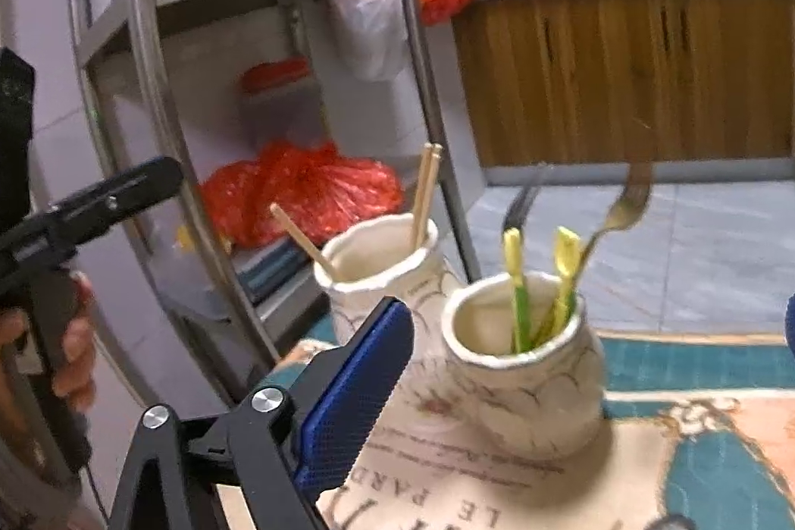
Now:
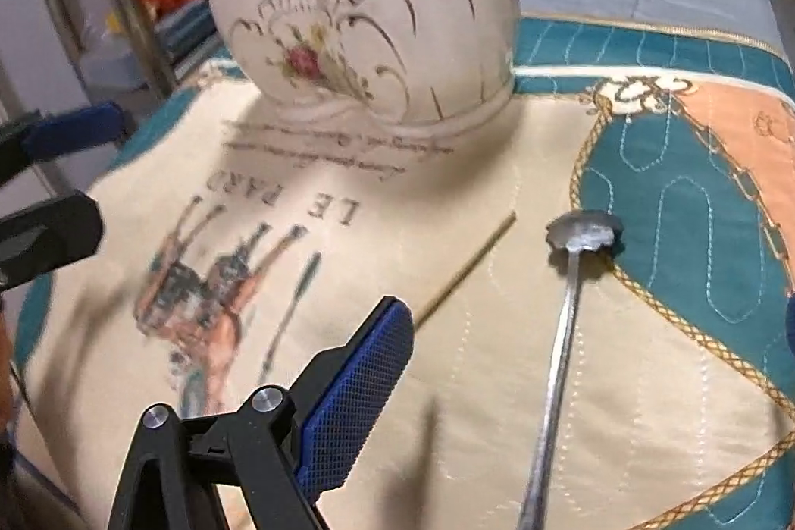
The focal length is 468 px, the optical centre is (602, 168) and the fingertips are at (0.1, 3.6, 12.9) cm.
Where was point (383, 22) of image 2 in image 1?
[516, 408]
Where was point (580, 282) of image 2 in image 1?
out of view
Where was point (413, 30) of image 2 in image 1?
[538, 412]
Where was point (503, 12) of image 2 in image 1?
[598, 374]
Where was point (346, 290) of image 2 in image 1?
out of view
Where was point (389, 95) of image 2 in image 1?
[518, 443]
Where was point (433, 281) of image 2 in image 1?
out of view
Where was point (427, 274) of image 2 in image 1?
out of view
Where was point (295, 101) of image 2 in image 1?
[424, 421]
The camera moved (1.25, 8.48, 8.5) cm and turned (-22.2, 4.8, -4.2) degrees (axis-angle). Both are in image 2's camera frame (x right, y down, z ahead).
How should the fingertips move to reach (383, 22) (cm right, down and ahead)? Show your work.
Same point in image 1: (516, 408)
Lens distortion: too large to triangulate
Depth by eye ≈ 15.5 cm
Right of the camera ≈ -8.2 cm
Down from the camera ≈ -5.5 cm
From the fingertips = (right, down, depth) - fingertips = (-8.2, -5.5, 15.5) - (0.1, 3.6, 12.9) = (-8.3, -9.1, 2.6) cm
Between the fingers? no
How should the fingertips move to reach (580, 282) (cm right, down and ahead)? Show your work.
Same point in image 1: out of view, so can't triangulate
Depth by eye ≈ 15.5 cm
Right of the camera = (x - centre x) × depth / focal length = (580 - 602) × 15.5 / 468 = -0.7 cm
Down from the camera = (y - centre y) × depth / focal length = (282 - 168) × 15.5 / 468 = 3.8 cm
From the fingertips = (right, down, depth) - fingertips = (-0.7, 3.8, 15.5) - (0.1, 3.6, 12.9) = (-0.8, 0.2, 2.6) cm
Between the fingers? no
